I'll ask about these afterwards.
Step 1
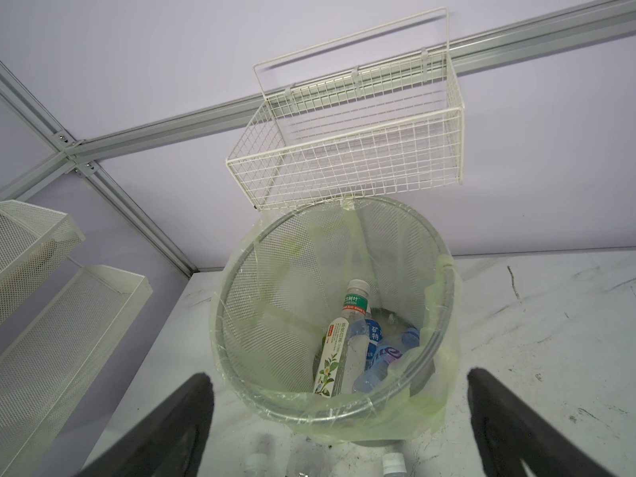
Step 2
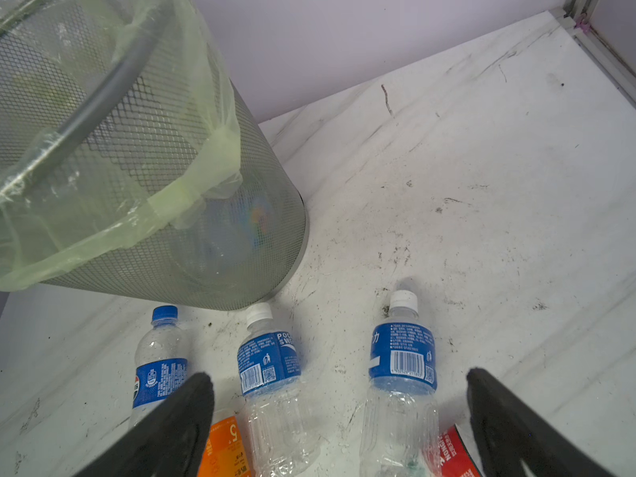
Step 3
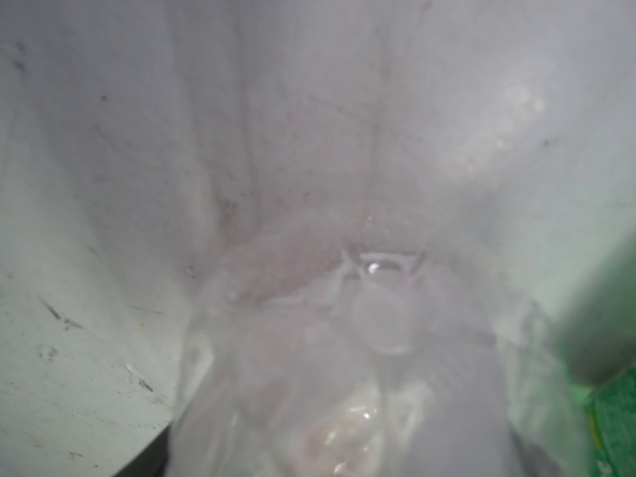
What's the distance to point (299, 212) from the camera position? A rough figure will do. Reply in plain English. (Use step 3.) Point (299, 212) sits 8cm from the camera.
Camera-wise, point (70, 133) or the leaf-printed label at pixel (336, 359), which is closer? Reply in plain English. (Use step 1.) Checking point (70, 133) against the leaf-printed label at pixel (336, 359), the one with less depth is the leaf-printed label at pixel (336, 359).
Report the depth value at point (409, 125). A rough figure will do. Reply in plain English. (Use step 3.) From where the picture was taken, point (409, 125) is about 6cm away.
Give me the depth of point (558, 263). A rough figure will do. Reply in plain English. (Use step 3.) In camera coordinates, point (558, 263) has a depth of 7cm.
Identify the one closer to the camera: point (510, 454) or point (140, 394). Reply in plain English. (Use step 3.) Between point (510, 454) and point (140, 394), the lens is nearest to point (510, 454).
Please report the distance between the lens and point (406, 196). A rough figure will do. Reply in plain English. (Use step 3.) From where the picture was taken, point (406, 196) is about 7cm away.
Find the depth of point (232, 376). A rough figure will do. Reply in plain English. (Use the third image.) Measured from the camera, point (232, 376) is 7cm away.
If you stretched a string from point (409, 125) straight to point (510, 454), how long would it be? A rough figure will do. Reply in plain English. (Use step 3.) Between point (409, 125) and point (510, 454), the distance is 7cm.
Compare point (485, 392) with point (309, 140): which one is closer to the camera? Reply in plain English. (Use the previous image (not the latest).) In the depth comparison of point (485, 392) and point (309, 140), the closer one is point (485, 392).
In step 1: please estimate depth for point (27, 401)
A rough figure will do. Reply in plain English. The z-distance from the camera to point (27, 401) is 51cm.
